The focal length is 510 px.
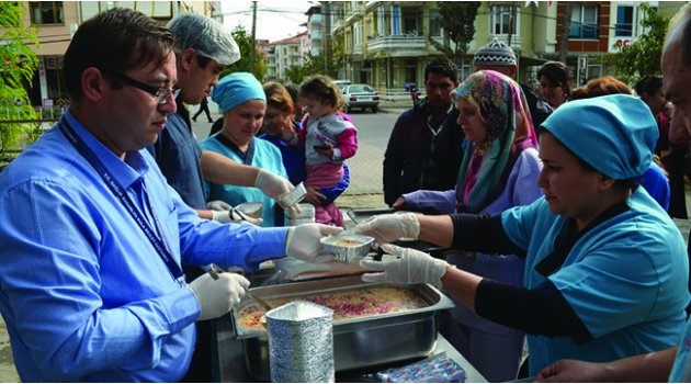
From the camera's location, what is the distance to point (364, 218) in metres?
2.86

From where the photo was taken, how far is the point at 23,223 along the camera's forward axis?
109 centimetres

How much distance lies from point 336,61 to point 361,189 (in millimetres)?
30723

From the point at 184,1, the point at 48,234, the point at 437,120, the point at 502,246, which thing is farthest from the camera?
the point at 184,1

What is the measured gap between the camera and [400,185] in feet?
13.0

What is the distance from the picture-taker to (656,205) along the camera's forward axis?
1.54 m

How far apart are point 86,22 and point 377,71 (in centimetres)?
3639

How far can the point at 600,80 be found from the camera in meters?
3.31

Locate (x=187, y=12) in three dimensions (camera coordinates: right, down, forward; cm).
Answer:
(-74, -84, 240)

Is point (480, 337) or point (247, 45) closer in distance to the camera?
point (480, 337)

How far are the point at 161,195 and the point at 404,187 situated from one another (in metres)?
2.50

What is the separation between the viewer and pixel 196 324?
75.5 inches

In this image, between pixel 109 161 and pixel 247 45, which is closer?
pixel 109 161

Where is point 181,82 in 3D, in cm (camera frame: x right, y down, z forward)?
(-74, -49, 230)

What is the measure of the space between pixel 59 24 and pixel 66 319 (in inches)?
1053

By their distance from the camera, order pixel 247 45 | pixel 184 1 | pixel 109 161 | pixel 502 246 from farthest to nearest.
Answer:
pixel 247 45, pixel 184 1, pixel 502 246, pixel 109 161

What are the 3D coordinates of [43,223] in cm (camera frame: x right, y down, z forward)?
(-65, 7, 110)

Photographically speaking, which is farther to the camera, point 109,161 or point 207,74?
point 207,74

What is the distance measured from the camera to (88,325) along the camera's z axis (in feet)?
3.60

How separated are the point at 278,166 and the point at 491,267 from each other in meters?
1.43

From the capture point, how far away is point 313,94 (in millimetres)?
4094

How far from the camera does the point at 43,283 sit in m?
1.07

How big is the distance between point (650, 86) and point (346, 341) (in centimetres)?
446
